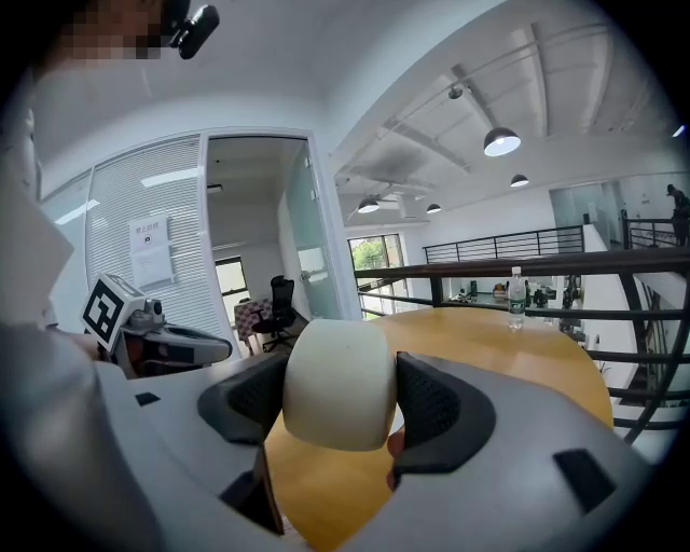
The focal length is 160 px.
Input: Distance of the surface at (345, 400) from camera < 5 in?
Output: Yep.
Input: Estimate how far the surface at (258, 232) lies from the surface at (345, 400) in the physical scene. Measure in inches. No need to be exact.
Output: Just about 164 in.
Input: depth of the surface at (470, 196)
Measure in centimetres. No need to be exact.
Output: Approximately 481 cm.
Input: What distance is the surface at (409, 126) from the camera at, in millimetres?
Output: Its depth is about 2716 mm.
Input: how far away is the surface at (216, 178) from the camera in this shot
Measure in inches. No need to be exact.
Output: I'd estimate 88 in.
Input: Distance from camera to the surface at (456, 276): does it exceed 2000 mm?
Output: Nope.
